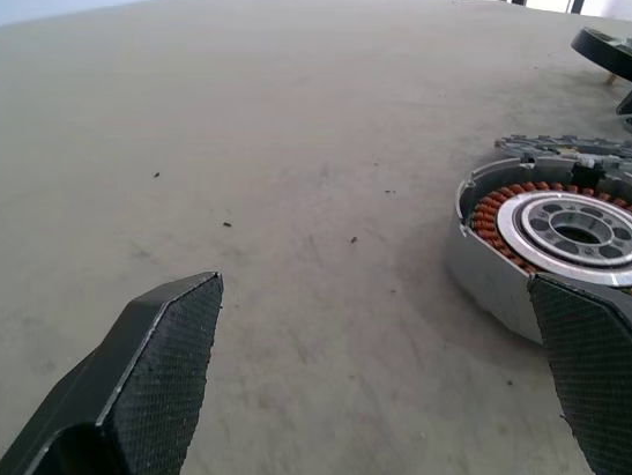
Is the housing at (x=578, y=240) further away from the camera than point (x=586, y=304)?
(1) Yes (2) No
1

closer one? point (x=290, y=213) / point (x=291, y=118)
(1) point (x=290, y=213) (2) point (x=291, y=118)
1

Is point (x=299, y=64) less than 60 cm from the camera?
(1) Yes (2) No
1

Between point (x=154, y=440) and the housing at (x=578, y=240), what's the distance?
(1) 14.9 cm (2) 9.0 cm
1

Distance of point (x=480, y=295) from the lens?
(1) 26.5 cm (2) 14.5 cm (3) 4.3 cm (4) 7.9 cm
2

What is the true 3D distance from point (x=299, y=64) to point (x=290, y=213)?
(1) 80.0 cm (2) 21.9 cm (3) 152.9 cm (4) 41.8 cm
2

